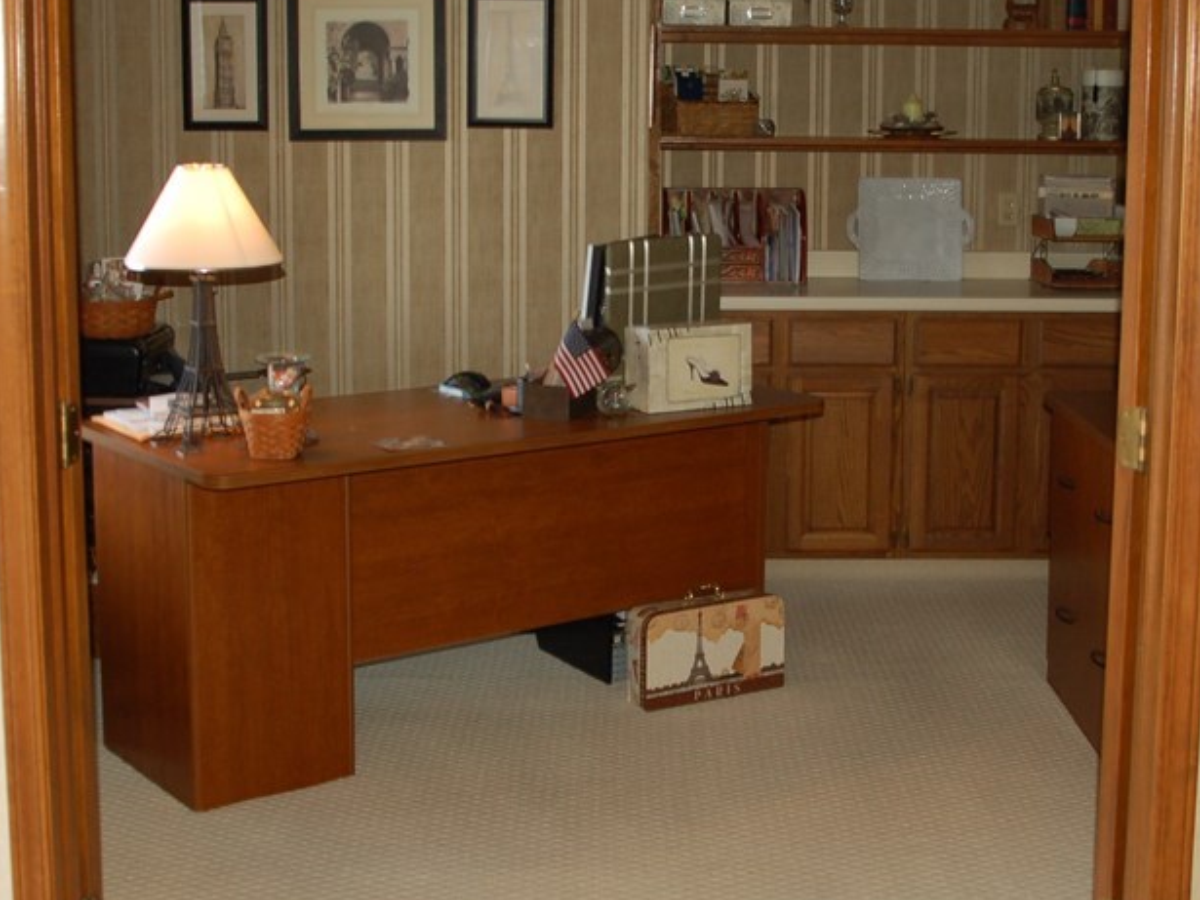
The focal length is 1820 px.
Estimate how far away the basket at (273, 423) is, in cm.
392.7
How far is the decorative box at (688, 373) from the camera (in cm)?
450.9
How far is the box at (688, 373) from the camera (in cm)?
450.9
